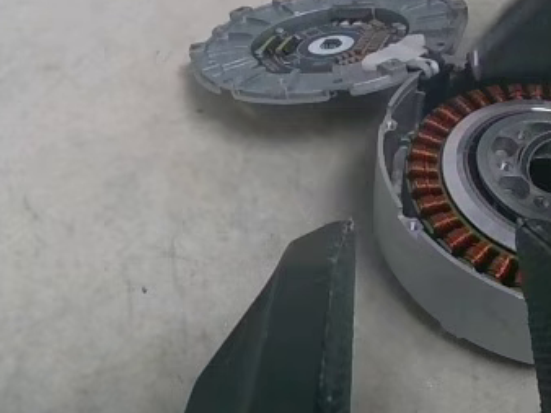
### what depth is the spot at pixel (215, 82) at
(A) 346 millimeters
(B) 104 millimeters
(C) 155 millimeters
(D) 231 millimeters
C

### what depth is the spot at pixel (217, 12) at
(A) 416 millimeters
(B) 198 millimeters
B

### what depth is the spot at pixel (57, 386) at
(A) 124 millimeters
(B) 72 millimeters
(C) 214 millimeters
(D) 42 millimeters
A

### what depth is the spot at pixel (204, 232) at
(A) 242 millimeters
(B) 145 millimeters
B

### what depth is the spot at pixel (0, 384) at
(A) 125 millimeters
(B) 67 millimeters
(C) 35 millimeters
A

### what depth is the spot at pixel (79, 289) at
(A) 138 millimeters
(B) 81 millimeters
A

